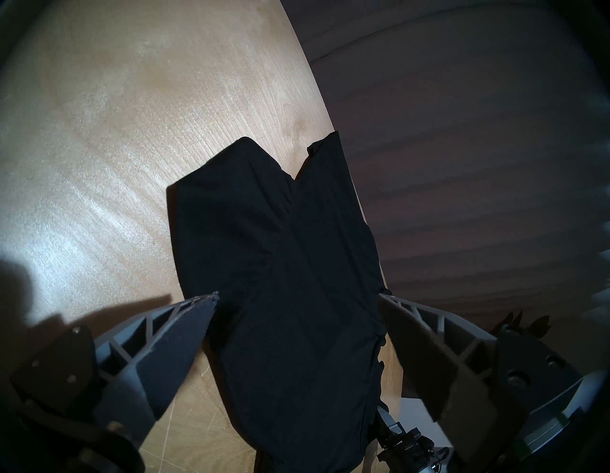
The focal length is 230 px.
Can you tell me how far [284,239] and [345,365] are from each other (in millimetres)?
237

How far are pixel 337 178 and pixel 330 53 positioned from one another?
0.72m

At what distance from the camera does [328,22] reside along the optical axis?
75.9cm

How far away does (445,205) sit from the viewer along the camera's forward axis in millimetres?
1055

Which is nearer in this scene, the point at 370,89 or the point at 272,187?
the point at 272,187

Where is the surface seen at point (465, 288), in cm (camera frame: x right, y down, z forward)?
(97.6, 31.5, 127.1)

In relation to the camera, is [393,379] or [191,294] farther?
[393,379]

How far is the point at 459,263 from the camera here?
3.907ft

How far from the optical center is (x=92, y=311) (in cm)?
10.3

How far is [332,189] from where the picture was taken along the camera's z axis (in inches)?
15.90

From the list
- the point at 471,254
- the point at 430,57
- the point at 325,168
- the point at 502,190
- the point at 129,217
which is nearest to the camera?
the point at 129,217

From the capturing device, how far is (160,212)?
149 millimetres

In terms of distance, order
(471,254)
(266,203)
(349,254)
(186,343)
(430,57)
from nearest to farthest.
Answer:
(186,343) → (266,203) → (349,254) → (430,57) → (471,254)

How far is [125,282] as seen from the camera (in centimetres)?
12.2

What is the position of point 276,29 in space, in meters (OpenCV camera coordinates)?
(-0.042, -0.341, 0.338)

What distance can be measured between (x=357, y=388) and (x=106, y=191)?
0.45 m

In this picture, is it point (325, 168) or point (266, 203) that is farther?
point (325, 168)

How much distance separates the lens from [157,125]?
0.15 metres

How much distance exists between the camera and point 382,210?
1.18 metres

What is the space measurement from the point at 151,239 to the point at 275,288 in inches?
5.02

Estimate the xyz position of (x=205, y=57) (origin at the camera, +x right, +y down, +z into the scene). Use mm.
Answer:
(-93, -171, 198)

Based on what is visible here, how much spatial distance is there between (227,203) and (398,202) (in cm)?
109.4

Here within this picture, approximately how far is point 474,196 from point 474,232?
19.5 cm
